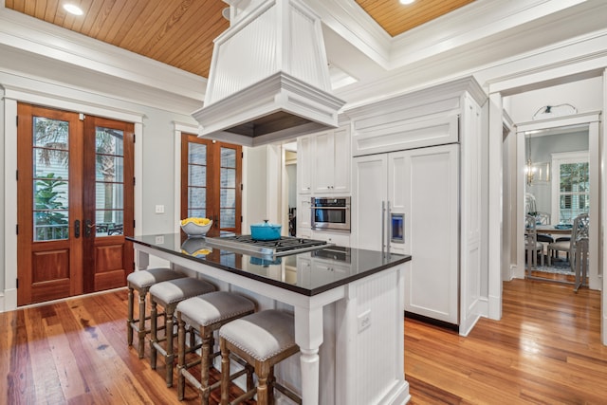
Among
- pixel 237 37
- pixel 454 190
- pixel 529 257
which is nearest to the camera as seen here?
pixel 237 37

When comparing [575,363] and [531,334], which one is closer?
[575,363]

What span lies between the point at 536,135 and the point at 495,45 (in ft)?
16.9

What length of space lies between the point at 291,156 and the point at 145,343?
6.39 m

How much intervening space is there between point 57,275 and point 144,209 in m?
1.25

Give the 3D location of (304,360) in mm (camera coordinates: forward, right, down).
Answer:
(1259, 6, 678)

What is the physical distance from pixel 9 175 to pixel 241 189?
9.59ft

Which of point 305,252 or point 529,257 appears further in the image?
point 529,257

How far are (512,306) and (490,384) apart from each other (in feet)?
6.23

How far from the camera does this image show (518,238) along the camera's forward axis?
15.7ft

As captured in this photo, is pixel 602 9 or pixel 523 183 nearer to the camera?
pixel 602 9

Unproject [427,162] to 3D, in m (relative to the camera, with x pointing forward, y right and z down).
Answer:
(2.84, 1.19, -0.38)

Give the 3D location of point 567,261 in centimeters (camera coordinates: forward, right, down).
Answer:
(587, 527, 117)

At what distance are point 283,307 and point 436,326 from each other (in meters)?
1.90

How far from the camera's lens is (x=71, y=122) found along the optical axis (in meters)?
3.67

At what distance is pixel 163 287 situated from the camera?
2.11m

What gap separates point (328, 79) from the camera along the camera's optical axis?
7.06 feet

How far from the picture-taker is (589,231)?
408 centimetres

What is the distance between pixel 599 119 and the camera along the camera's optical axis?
406cm

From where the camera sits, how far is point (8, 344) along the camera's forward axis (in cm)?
252

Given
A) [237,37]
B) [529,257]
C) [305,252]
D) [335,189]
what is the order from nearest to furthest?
[305,252] < [237,37] < [335,189] < [529,257]

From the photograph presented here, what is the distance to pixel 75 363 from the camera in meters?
2.23

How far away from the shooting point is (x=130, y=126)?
4141mm
